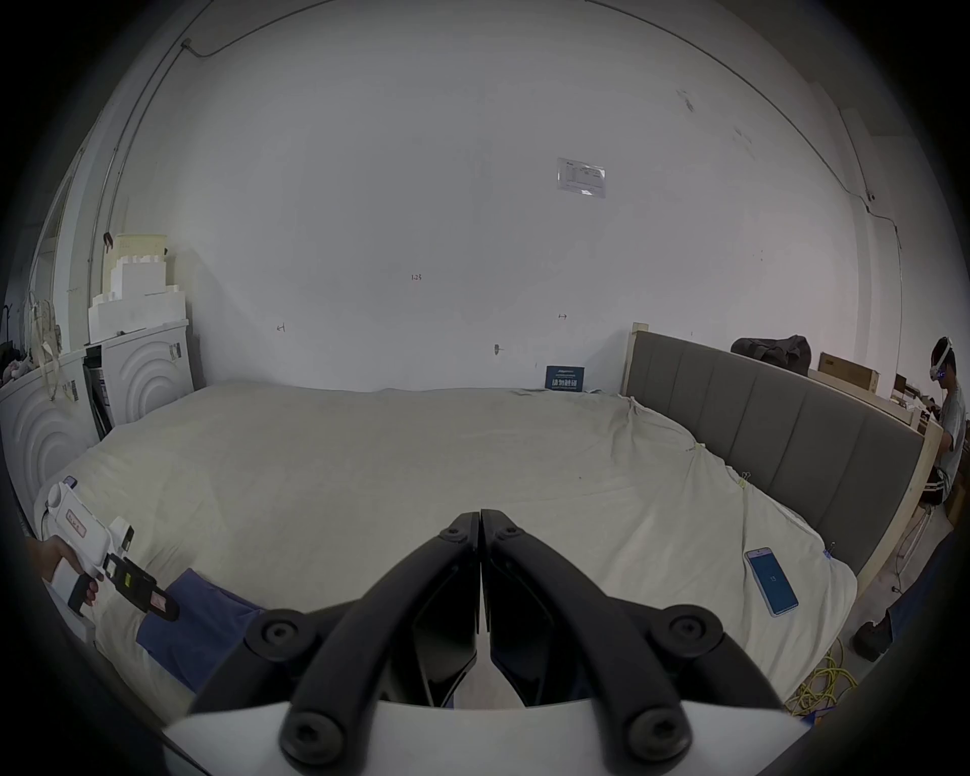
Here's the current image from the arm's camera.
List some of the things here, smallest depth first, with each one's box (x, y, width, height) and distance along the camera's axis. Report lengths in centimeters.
1. white paper sign: [557, 158, 48, 41], 96.9 cm
2. dark blue sign: [545, 366, 40, 26], 123.2 cm

